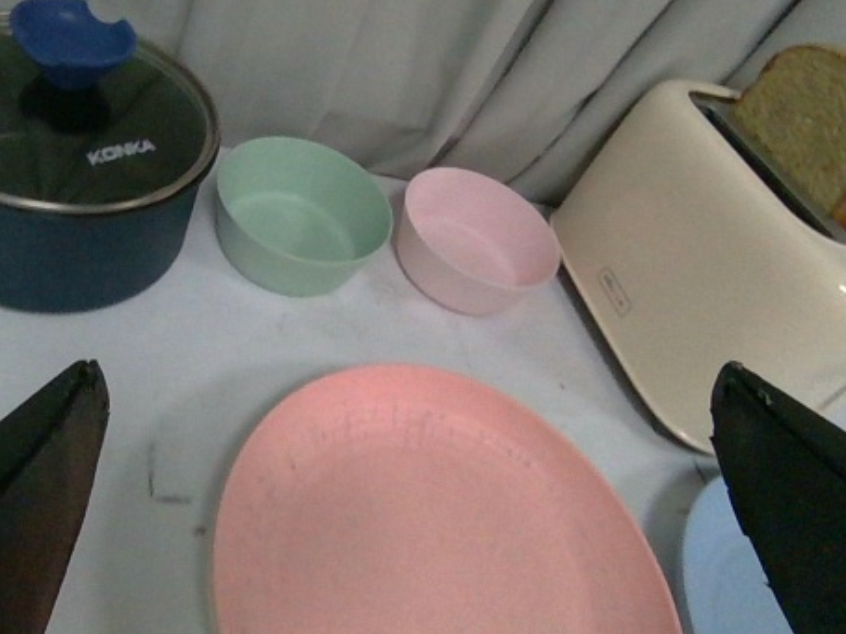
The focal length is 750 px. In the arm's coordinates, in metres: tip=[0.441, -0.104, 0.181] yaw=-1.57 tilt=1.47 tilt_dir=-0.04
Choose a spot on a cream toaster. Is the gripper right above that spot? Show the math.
Cream toaster: at (718, 276)
Where the gripper would land: below the picture
Error right in the picture ≈ 0.289 m
Error up in the picture ≈ 0.269 m
Picture right, in the arm's axes = (cos(yaw), sin(yaw)) = (cos(-1.57), sin(-1.57)) = (0.001, -1.000)
Picture up, in the arm's axes = (-sin(yaw), cos(yaw)) = (1.000, 0.001)
Move = error right * picture right + error up * picture up = 0.289 * (0.001, -1.000) + 0.269 * (1.000, 0.001) = (0.269, -0.289) m
New position = tip + move = (0.441, -0.104) + (0.269, -0.289) = (0.710, -0.393) m
Distance to move = sqrt(0.269^2 + (-0.289)^2) = 0.395 m
Lined up (within 0.02 m)? 0.395 >= 0.02, so no
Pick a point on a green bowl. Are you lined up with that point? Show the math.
Green bowl: at (300, 214)
Where the gripper would land: below the picture
Error right in the picture ≈ 0.054 m
Error up in the picture ≈ 0.354 m
Picture right, in the arm's axes = (cos(yaw), sin(yaw)) = (cos(-1.57), sin(-1.57)) = (0.001, -1.000)
Picture up, in the arm's axes = (-sin(yaw), cos(yaw)) = (1.000, 0.001)
Move = error right * picture right + error up * picture up = 0.054 * (0.001, -1.000) + 0.354 * (1.000, 0.001) = (0.354, -0.054) m
New position = tip + move = (0.441, -0.104) + (0.354, -0.054) = (0.795, -0.158) m
Distance to move = sqrt(0.354^2 + (-0.054)^2) = 0.358 m
Lined up (within 0.02 m)? 0.358 >= 0.02, so no
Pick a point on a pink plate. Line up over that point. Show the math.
Pink plate: at (449, 517)
Where the gripper would land: below the picture
Error right in the picture ≈ 0.145 m
Error up in the picture ≈ 0.145 m
Picture right, in the arm's axes = (cos(yaw), sin(yaw)) = (cos(-1.57), sin(-1.57)) = (0.001, -1.000)
Picture up, in the arm's axes = (-sin(yaw), cos(yaw)) = (1.000, 0.001)
Move = error right * picture right + error up * picture up = 0.145 * (0.001, -1.000) + 0.145 * (1.000, 0.001) = (0.145, -0.145) m
New position = tip + move = (0.441, -0.104) + (0.145, -0.145) = (0.586, -0.249) m
Distance to move = sqrt(0.145^2 + (-0.145)^2) = 0.205 m
Lined up already (within 0.02 m)? 0.205 >= 0.02, so no
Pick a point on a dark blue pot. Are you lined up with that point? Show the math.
Dark blue pot: at (39, 238)
Where the gripper would land: below the picture
Error right in the picture ≈ -0.089 m
Error up in the picture ≈ 0.207 m
Picture right, in the arm's axes = (cos(yaw), sin(yaw)) = (cos(-1.57), sin(-1.57)) = (0.001, -1.000)
Picture up, in the arm's axes = (-sin(yaw), cos(yaw)) = (1.000, 0.001)
Move = error right * picture right + error up * picture up = -0.089 * (0.001, -1.000) + 0.207 * (1.000, 0.001) = (0.207, 0.089) m
New position = tip + move = (0.441, -0.104) + (0.207, 0.089) = (0.648, -0.015) m
Distance to move = sqrt(0.207^2 + 0.089^2) = 0.225 m
Lined up (within 0.02 m)? 0.225 >= 0.02, so no
